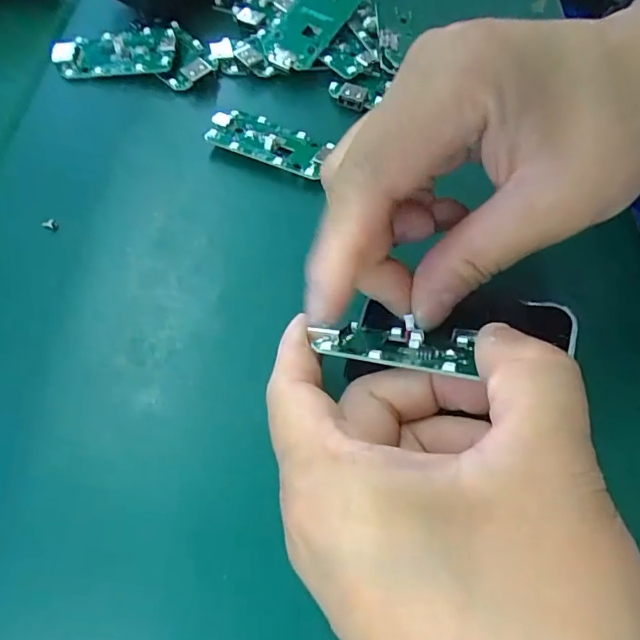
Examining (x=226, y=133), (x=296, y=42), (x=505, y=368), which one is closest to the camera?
(x=505, y=368)

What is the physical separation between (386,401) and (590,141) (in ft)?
0.290

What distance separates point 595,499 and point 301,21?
26.8 centimetres

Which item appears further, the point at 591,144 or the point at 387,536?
the point at 591,144

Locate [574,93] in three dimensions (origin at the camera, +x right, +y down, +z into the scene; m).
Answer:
(0.064, -0.057, 0.127)

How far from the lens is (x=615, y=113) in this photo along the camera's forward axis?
130mm

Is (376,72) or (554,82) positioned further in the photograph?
(376,72)

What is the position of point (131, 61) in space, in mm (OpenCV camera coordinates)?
(-98, -134, 263)

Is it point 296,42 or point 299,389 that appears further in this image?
point 296,42

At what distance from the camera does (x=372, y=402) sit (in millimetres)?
147

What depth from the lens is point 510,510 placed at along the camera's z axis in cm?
9.7

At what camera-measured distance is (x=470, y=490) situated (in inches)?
4.01

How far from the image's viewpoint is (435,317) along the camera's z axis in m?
0.162

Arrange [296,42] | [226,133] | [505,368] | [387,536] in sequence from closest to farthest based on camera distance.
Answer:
[387,536]
[505,368]
[226,133]
[296,42]

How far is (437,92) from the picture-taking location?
0.127 m

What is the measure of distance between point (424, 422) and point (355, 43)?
217 mm

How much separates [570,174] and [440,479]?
0.090 metres

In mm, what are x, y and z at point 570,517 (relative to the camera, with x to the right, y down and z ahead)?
(47, 37, 95)

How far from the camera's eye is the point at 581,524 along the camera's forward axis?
9.4 centimetres

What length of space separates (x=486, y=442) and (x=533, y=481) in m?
0.013

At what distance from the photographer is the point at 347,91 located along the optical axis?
257 millimetres

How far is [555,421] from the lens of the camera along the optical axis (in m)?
0.107
